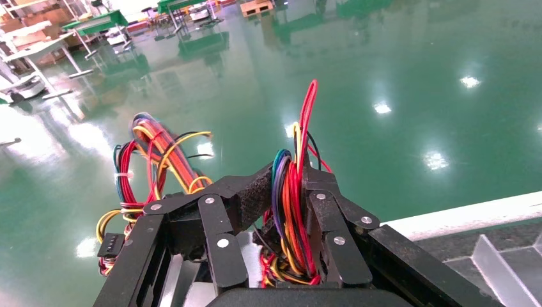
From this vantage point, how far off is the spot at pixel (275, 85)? 267 cm
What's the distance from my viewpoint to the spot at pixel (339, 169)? 166 cm
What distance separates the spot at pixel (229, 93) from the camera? 275 cm
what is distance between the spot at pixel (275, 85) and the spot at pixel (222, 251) 267 cm
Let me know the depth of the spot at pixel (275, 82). 270 cm
